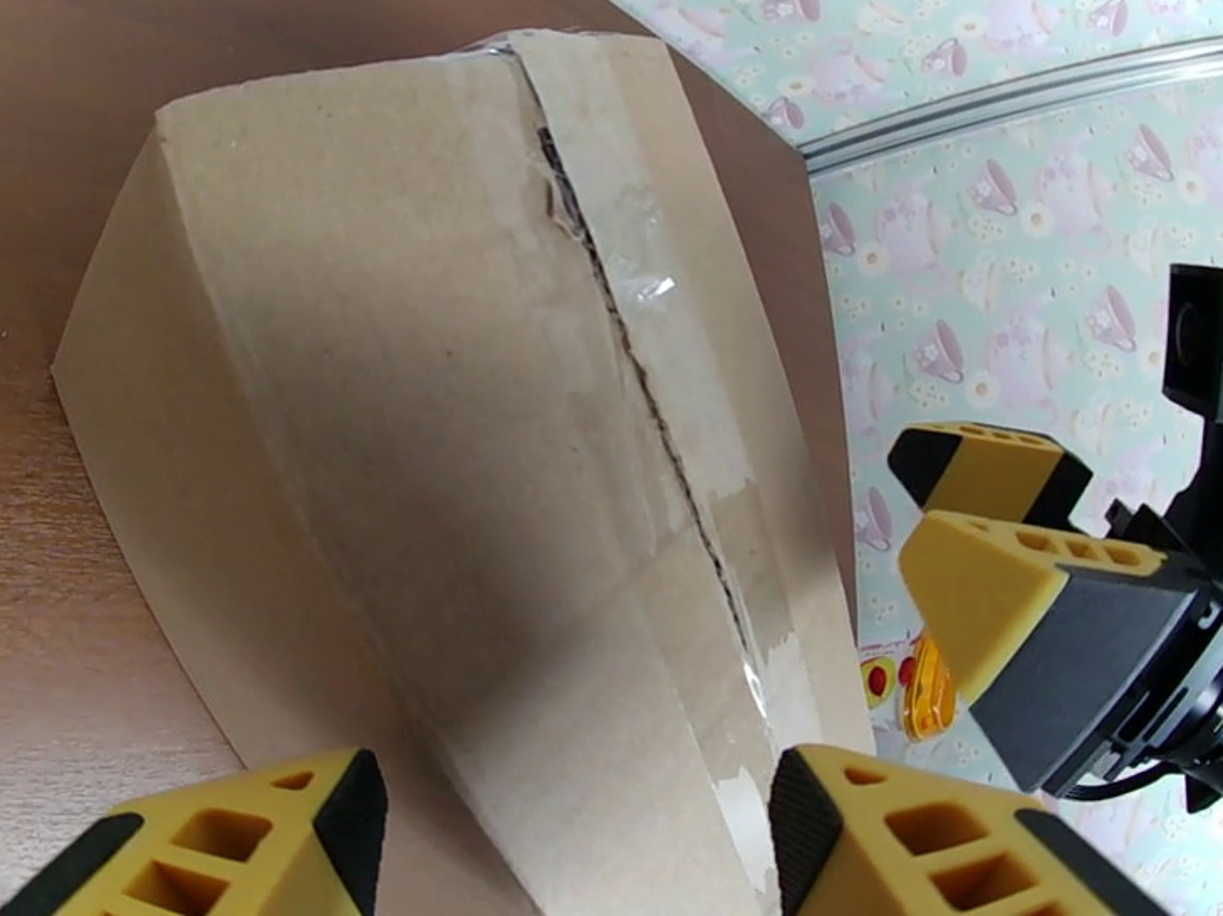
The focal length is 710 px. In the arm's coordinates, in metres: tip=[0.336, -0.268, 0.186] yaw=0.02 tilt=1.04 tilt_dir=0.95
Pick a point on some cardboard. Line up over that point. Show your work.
Cardboard: at (420, 383)
Where the gripper would land: (526, 756)
Gap right in the image ≈ -0.025 m
Gap up in the image ≈ 0.053 m
Image right, in the arm's axes = (cos(yaw), sin(yaw)) = (cos(0.02), sin(0.02)) = (1.000, 0.020)
Image up, in the arm's axes = (-sin(yaw), cos(yaw)) = (-0.020, 1.000)
Move = gap right × image right + gap up × image up = -0.025 × (1.000, 0.020) + 0.053 × (-0.020, 1.000) = (-0.026, 0.052) m
Goal = tip + move = (0.336, -0.268) + (-0.026, 0.052) = (0.310, -0.216) m
Distance to move = √((-0.026)² + 0.052²) = 0.058 m
Lined up already (within 0.02 m)? 0.058 ≥ 0.02, so no
